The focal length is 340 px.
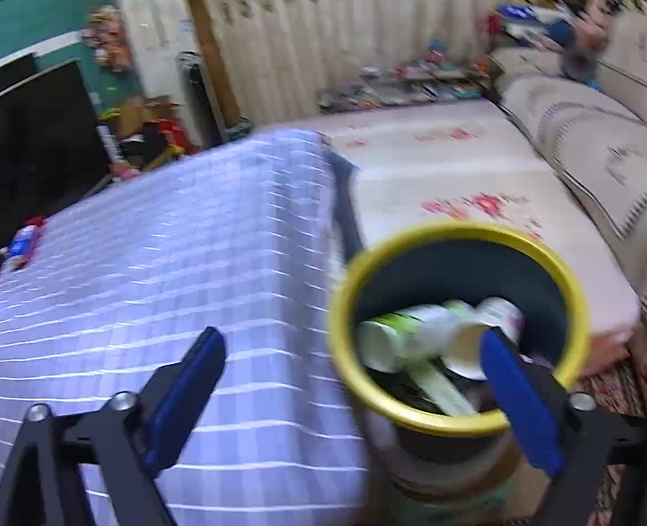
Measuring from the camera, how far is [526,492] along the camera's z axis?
0.574 m

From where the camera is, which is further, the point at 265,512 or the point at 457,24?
the point at 457,24

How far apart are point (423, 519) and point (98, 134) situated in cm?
238.9

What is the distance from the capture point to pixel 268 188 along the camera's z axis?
0.403 m

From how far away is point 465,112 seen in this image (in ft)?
6.188

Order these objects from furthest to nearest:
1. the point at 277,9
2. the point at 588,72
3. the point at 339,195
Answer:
the point at 277,9
the point at 588,72
the point at 339,195

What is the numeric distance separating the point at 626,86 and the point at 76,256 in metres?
2.137

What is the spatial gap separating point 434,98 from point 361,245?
194.7 centimetres

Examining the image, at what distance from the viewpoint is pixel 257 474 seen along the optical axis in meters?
0.163

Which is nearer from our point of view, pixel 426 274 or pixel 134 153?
pixel 426 274

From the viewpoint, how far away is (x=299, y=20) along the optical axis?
7.263 ft

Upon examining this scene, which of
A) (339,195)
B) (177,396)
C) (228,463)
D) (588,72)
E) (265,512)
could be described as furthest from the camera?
(588,72)

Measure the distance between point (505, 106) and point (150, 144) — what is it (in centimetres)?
223.8

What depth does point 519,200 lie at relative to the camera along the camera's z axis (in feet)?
3.621

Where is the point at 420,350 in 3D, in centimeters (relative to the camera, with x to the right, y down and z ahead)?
(9.3, 8.6, 31.7)

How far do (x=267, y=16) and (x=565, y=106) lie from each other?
230.9 cm

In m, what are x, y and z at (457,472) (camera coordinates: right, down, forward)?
(0.171, 0.285, 0.368)

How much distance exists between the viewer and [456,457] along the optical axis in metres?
0.364

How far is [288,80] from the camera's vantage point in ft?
8.413

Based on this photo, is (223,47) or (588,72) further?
(223,47)

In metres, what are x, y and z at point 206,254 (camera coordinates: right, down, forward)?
(-0.118, -0.007, 0.331)

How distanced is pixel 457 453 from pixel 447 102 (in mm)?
2300

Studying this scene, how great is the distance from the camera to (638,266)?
62.1 cm
